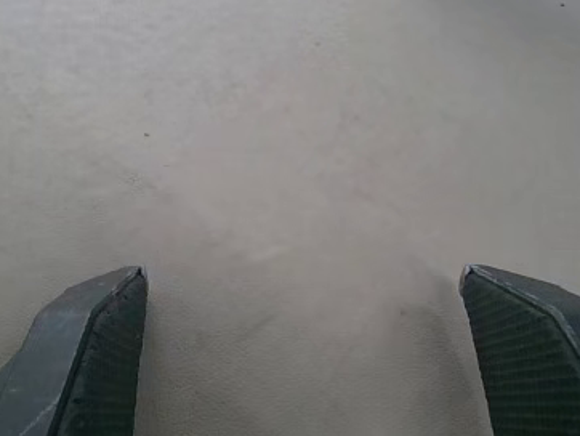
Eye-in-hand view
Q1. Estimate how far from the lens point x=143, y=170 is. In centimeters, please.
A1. 12

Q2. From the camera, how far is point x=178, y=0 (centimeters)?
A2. 14

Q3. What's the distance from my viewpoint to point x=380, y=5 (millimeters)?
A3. 151

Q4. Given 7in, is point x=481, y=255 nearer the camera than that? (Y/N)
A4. Y

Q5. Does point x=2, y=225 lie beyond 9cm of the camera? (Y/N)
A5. Y

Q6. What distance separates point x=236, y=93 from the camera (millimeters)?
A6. 130

